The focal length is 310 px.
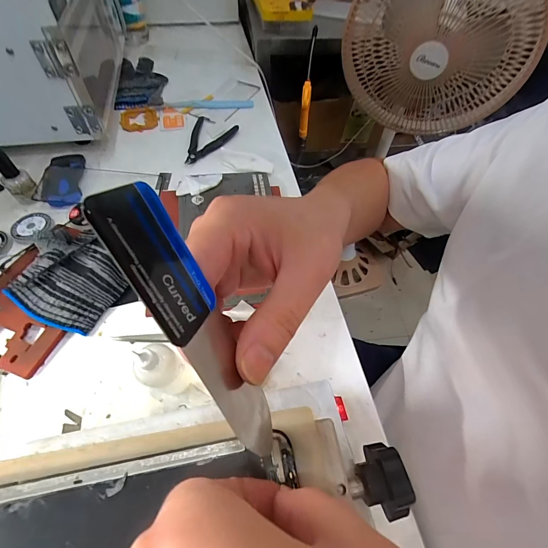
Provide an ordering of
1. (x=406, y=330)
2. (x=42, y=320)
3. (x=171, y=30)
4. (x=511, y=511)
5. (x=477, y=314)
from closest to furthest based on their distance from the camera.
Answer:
(x=511, y=511)
(x=477, y=314)
(x=42, y=320)
(x=171, y=30)
(x=406, y=330)

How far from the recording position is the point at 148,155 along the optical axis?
48.8cm

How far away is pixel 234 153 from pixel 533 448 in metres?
0.468

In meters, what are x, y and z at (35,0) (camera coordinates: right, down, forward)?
(-0.255, -0.292, 0.336)

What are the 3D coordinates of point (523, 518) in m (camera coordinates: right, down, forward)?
(0.148, 0.145, 0.186)

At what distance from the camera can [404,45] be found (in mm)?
556

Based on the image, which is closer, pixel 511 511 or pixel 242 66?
pixel 511 511

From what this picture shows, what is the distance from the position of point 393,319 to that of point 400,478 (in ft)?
3.487

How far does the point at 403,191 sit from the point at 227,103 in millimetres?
394

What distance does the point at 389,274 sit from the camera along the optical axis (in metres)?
1.235

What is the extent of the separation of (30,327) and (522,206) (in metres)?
0.466

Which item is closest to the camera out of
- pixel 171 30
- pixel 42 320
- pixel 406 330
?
pixel 42 320

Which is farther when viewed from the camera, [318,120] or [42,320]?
[318,120]

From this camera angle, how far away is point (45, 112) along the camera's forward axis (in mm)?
429

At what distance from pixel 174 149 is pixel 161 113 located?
10.4cm

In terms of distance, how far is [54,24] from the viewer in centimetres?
35.6

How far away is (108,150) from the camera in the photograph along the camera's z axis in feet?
1.609

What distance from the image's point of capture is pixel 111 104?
1.772 feet

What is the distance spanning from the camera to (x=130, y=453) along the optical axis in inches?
5.63

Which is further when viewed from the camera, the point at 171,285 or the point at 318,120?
the point at 318,120

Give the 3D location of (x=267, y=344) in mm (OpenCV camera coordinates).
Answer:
(-3, 30, 134)

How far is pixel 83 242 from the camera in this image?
14.57 inches

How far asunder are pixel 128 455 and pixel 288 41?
2.385 ft
